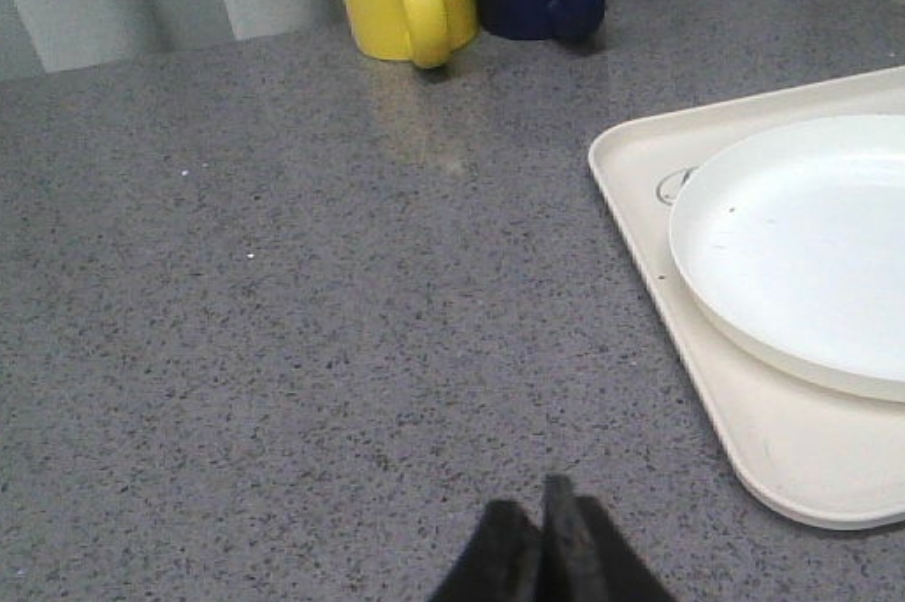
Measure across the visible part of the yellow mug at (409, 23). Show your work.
Physical size ≈ 8.4 cm
Opposite edges: (350, 23), (477, 23)
Size in pixels = 477 − 350 = 127 px
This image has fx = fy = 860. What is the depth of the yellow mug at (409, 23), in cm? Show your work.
Depth = focal length × physical size ÷ size in pixels = 860 × 8.4 ÷ 127 = 56.9 cm
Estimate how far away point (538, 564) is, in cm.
11.0
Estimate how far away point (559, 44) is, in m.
0.568
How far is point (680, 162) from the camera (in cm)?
44.4
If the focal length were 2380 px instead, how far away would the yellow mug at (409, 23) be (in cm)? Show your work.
Depth = focal length × physical size ÷ size in pixels = 2380 × 8.4 ÷ 127 = 157.4 cm
